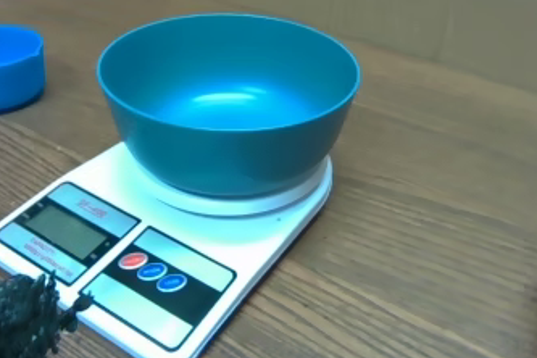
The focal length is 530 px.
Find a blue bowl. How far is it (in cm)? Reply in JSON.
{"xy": [229, 84], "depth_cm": 42.0}
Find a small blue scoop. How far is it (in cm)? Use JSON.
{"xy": [0, 71], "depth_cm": 42.4}
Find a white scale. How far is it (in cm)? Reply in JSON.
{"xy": [168, 252], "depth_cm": 30.5}
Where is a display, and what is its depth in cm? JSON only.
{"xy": [54, 224], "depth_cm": 31.6}
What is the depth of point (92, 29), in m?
0.62
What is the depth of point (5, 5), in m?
0.65
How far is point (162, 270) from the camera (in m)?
0.29
